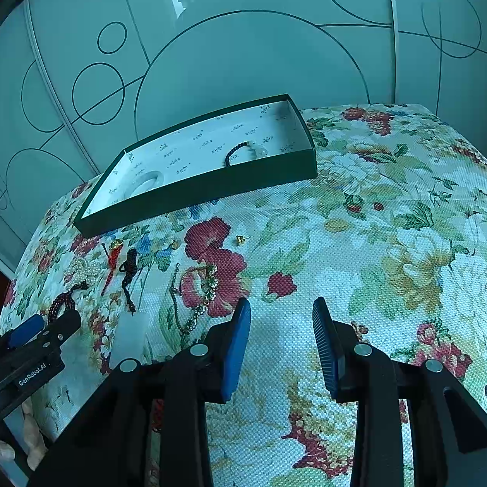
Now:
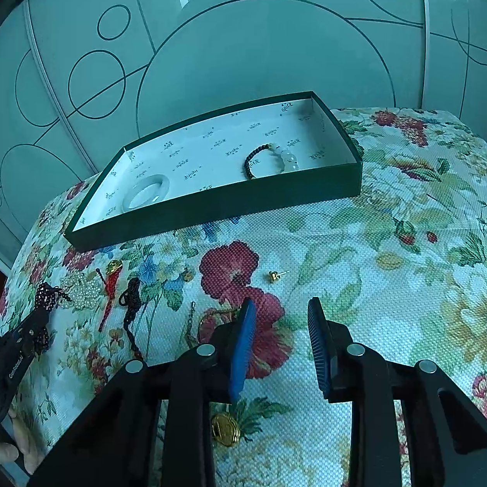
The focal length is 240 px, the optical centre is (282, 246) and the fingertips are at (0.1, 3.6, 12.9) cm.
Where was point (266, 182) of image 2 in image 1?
[238, 168]
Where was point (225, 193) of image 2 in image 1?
[207, 180]
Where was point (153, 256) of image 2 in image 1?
[149, 234]
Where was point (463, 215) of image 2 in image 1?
[413, 188]
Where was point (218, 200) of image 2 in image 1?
[201, 186]
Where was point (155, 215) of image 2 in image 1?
[151, 202]
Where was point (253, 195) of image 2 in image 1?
[229, 180]
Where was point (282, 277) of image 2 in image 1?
[247, 240]
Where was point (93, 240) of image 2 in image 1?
[98, 227]
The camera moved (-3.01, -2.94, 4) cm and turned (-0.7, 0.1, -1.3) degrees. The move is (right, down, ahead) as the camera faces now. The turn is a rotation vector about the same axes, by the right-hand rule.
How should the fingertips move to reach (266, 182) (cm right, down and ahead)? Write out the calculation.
Same point in image 1: (238, 168)
Lens distortion: too large to triangulate
Estimated depth ≈ 17.9 cm
Right of the camera = (x − centre x) × depth / focal length = (266 − 282) × 17.9 / 240 = -1.2 cm
Down from the camera = (y − centre y) × depth / focal length = (182 − 246) × 17.9 / 240 = -4.8 cm
Offset = (right, down, depth) − fingertips = (-1.2, -4.8, 17.9) − (0.1, 3.6, 12.9) = (-1.3, -8.4, 5.0) cm
Between the fingers? no
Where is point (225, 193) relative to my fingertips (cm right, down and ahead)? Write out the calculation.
Same point in image 1: (207, 180)
Lens distortion: too large to triangulate
Estimated depth ≈ 18.4 cm
Right of the camera ≈ -4.5 cm
Down from the camera ≈ -4.2 cm
Offset = (right, down, depth) − fingertips = (-4.5, -4.2, 18.4) − (0.1, 3.6, 12.9) = (-4.6, -7.8, 5.5) cm
Between the fingers? no
